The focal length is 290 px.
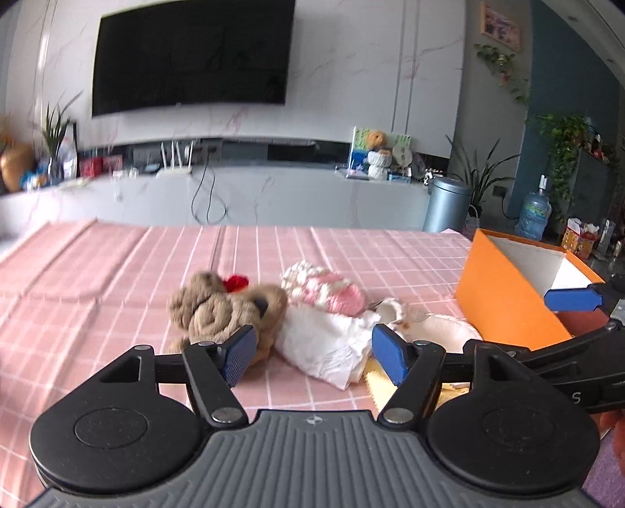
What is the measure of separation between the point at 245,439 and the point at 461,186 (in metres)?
1.699

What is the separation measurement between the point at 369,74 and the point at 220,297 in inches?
68.80

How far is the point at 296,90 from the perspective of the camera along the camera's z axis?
4.909 ft

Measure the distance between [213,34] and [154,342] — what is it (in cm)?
164.7

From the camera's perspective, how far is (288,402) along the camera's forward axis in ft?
0.808

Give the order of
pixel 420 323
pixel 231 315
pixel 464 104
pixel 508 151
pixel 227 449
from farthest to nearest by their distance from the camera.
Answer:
pixel 508 151 > pixel 464 104 > pixel 420 323 > pixel 231 315 > pixel 227 449

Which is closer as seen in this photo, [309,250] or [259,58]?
[309,250]

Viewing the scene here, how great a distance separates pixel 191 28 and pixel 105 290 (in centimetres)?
158.5

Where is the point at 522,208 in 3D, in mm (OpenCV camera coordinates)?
(1819, -454, 2036)

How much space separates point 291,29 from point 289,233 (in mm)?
1385

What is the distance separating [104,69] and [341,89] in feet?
4.895

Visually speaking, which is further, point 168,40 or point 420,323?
point 168,40

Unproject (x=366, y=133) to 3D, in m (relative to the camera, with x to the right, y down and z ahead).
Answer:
(0.320, -0.780, 1.646)

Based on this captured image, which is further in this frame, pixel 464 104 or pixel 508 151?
pixel 508 151

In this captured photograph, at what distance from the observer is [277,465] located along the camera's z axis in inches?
1.82

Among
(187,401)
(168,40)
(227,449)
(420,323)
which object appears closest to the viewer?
(227,449)

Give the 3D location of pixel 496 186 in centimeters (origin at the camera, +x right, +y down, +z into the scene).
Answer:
(150.0, -61.1, 199.5)

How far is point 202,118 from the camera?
148.7cm

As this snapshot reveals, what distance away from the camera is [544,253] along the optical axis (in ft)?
1.223

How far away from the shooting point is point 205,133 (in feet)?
5.040

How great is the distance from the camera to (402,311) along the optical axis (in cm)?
34.2

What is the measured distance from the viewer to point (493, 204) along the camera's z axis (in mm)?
2069

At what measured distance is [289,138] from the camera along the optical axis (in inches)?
64.26
